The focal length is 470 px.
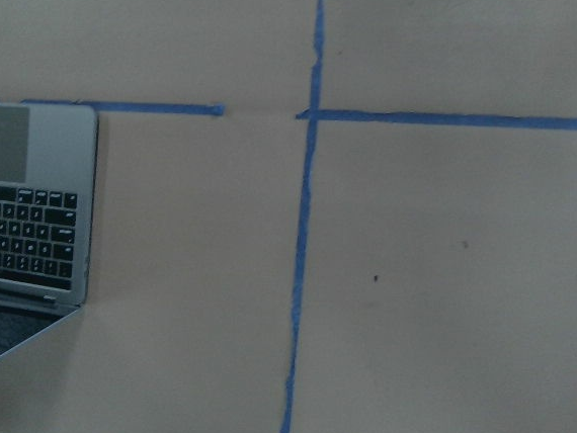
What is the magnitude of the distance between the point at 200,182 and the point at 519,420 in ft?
1.17

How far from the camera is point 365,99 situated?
421mm

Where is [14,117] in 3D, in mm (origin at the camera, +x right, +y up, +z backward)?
(-301, 109, -524)

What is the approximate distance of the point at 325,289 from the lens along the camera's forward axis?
17.03 inches

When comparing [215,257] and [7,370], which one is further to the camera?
[7,370]

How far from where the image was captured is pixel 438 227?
403 millimetres

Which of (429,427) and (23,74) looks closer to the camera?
(429,427)

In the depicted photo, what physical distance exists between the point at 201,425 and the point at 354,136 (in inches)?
12.64

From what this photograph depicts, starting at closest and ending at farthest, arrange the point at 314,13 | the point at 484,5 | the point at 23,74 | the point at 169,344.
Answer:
the point at 484,5, the point at 314,13, the point at 169,344, the point at 23,74

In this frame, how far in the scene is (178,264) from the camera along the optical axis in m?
0.48

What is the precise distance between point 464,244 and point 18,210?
0.46 meters

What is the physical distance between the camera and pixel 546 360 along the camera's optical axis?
1.243ft

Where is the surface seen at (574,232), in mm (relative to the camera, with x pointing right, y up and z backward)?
(232, -13, -372)

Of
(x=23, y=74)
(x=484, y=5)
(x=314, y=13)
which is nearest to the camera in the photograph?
(x=484, y=5)

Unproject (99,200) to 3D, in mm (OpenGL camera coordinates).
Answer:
(-199, 17, -501)

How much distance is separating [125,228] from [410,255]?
0.29 m

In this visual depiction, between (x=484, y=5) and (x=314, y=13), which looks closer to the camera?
(x=484, y=5)

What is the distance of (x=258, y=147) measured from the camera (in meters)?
0.45

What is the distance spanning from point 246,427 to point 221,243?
181 mm

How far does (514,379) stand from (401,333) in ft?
0.33

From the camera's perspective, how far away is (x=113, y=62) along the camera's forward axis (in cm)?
49.7

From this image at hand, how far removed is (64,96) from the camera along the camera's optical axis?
515 mm

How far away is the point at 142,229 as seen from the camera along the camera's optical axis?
48.7cm
